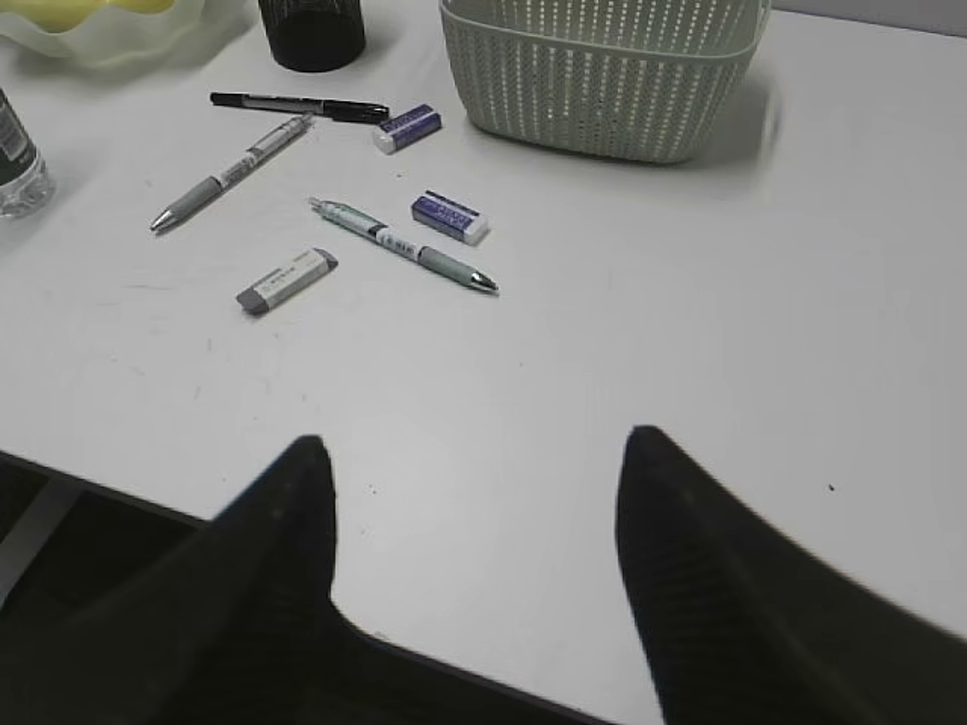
Prompt: Is the pens near <401, 246> at a distance of less than 20 inches from the tips of the gripper fingers? True or false?
Response: True.

